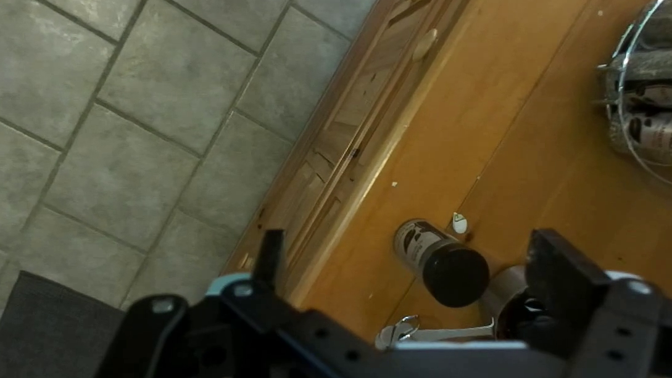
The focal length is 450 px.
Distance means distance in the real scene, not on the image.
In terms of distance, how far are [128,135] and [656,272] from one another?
111.2 cm

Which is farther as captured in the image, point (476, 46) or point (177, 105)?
point (177, 105)

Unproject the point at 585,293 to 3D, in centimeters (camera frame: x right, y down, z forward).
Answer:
(6.9, 2.9, 12.8)

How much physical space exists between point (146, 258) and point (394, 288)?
979mm

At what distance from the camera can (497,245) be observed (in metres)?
0.415

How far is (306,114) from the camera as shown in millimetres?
1206

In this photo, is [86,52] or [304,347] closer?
[304,347]

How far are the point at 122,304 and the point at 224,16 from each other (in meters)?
0.807

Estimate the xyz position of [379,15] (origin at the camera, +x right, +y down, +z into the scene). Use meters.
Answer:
(0.103, -0.415, 1.082)

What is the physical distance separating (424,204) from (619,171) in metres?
0.187

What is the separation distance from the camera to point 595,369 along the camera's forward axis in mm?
79

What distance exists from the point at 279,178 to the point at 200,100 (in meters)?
0.284

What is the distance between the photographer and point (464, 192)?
398 mm

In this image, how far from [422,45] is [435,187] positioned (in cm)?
23.2

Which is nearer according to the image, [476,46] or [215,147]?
[476,46]

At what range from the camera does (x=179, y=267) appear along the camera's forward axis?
122.0cm

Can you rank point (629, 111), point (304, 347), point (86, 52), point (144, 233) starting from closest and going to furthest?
point (304, 347), point (629, 111), point (86, 52), point (144, 233)

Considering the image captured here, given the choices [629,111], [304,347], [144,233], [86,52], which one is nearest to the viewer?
[304,347]

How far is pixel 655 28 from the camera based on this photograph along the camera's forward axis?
0.355m

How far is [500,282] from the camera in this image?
0.407 m

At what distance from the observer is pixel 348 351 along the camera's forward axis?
0.279ft

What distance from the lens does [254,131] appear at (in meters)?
1.192

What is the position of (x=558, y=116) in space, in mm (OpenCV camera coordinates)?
(194, -64, 401)
